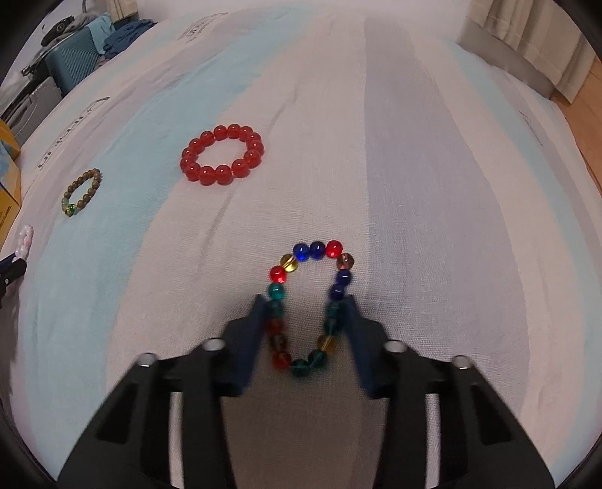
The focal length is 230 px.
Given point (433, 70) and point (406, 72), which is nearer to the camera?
point (406, 72)

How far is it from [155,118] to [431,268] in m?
0.323

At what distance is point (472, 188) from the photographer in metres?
0.182

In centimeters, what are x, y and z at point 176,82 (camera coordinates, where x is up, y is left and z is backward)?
(25.6, 20.6, -25.5)

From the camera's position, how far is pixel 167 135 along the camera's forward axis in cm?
18.9

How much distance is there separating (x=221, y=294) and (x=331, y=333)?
64 mm

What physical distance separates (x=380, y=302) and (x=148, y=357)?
11.9cm

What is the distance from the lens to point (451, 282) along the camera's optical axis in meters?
0.135

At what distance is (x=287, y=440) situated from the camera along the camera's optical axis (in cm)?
8.8

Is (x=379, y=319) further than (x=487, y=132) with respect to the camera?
No

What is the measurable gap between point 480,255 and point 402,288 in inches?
3.24

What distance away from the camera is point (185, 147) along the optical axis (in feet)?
0.593

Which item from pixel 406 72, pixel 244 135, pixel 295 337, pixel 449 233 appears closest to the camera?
pixel 295 337

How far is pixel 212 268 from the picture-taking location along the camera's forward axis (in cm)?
12.9

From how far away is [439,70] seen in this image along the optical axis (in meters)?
0.357

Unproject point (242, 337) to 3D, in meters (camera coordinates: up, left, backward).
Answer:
(-0.035, 0.025, -0.082)

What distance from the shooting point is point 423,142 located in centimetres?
20.8

